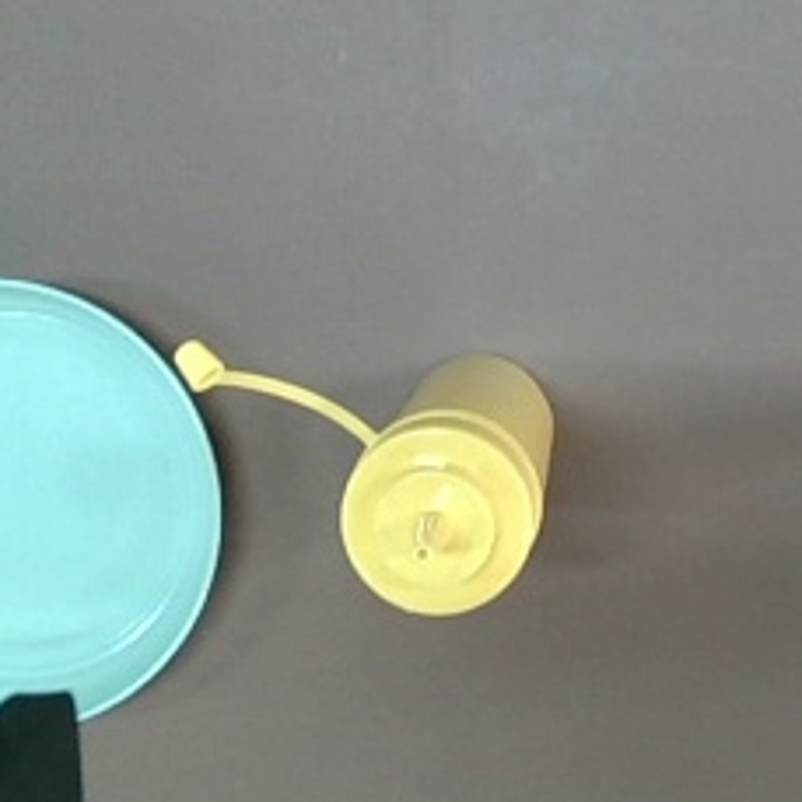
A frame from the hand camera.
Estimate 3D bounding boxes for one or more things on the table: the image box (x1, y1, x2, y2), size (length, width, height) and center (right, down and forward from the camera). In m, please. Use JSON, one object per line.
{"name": "yellow bottle", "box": [175, 343, 553, 616], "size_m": [0.124, 0.061, 0.172], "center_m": [0.005, -0.002, 0.513]}

